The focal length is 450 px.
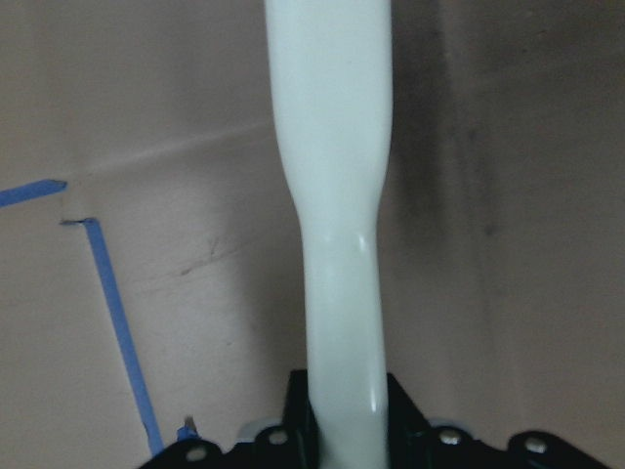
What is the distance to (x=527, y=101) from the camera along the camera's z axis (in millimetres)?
271

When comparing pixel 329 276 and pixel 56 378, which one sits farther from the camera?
pixel 56 378

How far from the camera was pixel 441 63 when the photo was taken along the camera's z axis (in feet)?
0.886

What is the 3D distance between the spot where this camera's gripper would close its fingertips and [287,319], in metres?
0.142

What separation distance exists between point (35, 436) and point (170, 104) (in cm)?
25.3

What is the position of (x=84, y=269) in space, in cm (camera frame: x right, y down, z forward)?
(-15.3, 2.2, 30.0)

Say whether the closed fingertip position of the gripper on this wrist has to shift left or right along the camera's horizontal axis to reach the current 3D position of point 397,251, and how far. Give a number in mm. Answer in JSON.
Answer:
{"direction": "right", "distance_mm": 40}

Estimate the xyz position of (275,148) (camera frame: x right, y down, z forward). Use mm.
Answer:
(-24, -55, 282)

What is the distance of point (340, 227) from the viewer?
0.137 m

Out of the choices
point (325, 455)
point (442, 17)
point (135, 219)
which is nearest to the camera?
point (325, 455)

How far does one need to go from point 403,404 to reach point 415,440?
20 mm

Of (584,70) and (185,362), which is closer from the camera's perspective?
(584,70)

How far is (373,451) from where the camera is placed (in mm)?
133

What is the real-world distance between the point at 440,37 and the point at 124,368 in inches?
11.62

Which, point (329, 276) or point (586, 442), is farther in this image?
point (586, 442)

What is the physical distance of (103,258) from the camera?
0.299 meters

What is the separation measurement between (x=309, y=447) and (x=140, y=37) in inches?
10.16

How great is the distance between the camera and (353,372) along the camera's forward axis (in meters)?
0.133

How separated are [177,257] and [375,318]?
0.193 metres

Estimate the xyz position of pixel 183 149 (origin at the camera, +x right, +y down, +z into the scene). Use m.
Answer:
(-0.083, -0.055, 0.285)

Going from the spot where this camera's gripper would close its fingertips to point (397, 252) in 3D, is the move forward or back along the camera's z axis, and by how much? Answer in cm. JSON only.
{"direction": "forward", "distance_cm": 12.8}

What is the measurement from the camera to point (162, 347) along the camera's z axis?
1.004 feet

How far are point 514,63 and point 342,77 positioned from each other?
0.592 ft

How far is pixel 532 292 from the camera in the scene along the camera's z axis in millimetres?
288

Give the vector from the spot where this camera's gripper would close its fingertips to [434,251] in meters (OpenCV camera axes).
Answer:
(0.063, -0.048, 0.127)

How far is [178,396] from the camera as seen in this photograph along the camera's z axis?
31.1 centimetres

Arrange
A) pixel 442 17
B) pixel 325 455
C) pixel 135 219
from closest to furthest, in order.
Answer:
pixel 325 455 → pixel 442 17 → pixel 135 219
